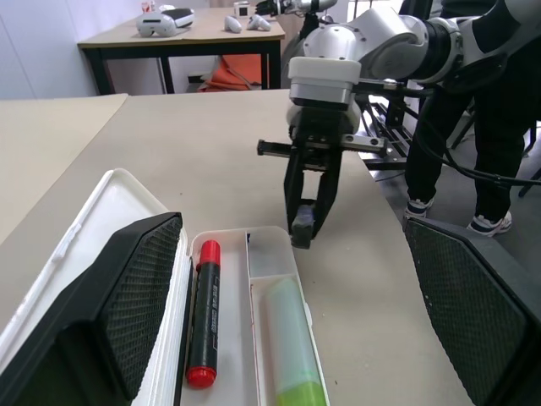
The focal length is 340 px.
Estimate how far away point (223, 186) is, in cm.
39.4
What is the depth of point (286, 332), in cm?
23.4
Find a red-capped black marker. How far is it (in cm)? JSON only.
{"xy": [201, 370], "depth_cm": 20.7}
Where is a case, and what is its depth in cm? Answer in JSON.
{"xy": [258, 260], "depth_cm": 29.1}
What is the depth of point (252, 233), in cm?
31.3
